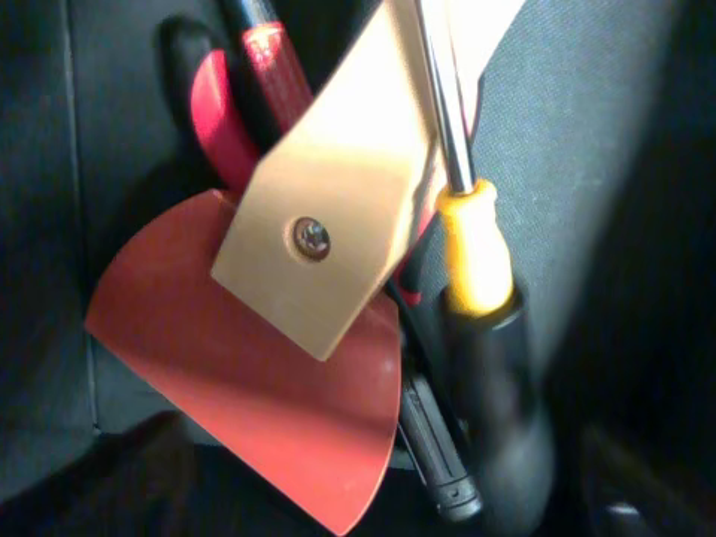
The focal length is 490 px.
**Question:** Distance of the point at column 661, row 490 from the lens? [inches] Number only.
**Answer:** 2.6

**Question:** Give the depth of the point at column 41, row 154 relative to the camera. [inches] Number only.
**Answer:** 5.2

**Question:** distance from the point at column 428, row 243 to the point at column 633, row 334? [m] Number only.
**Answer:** 0.072

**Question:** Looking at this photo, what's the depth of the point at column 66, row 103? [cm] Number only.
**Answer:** 12.7

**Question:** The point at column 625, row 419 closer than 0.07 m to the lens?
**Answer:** No.

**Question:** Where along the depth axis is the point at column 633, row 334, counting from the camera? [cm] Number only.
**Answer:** 14.6

